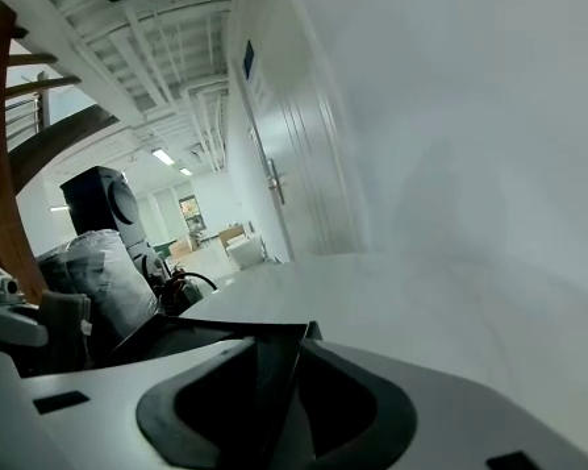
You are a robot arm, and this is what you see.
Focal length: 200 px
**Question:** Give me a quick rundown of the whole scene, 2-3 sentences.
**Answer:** It's a tilted wide-angle view of a bright white indoor space, with a pale door and wall on the right and exposed beams and pipes overhead. On the left there's a black boxy item with a round front, next to something wrapped in clear or grey plastic. Dark gripper parts fill the bottom of the frame, and the room runs back to a small window.

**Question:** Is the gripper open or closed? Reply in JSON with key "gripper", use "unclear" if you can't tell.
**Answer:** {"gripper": "unclear"}

**Question:** The box at 183,337 further away than the spot at pixel 426,194?
**Answer:** no

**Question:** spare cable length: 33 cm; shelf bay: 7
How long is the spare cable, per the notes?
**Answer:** 33 cm

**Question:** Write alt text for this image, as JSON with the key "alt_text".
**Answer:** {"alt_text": "Tilted wide-angle view from a robot gripper of a white room with a closed door, an exposed ceiling and dark equipment on the left"}

**Question:** Who is nearer to the camera, the spot at pixel 167,221 or the spot at pixel 432,140? Use a full sentence.
**Answer:** Of the spot at pixel 432,140 and the spot at pixel 167,221, the one nearer the lens is the spot at pixel 432,140.

**Question:** I want to know how far the spot at pixel 122,87 is from the camera. (in millimeters) Use a full sentence.
**Answer:** In this image, the depth of the spot at pixel 122,87 is roughly 1442 mm.

**Question:** Can you tell me whether the spot at pixel 415,136 or the spot at pixel 142,250 is closer to the camera? Use a full sentence.
**Answer:** Between the spot at pixel 142,250 and the spot at pixel 415,136, the nearer to the camera turns out to be the spot at pixel 415,136.

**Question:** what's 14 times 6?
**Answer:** 14 times 6 is 84.

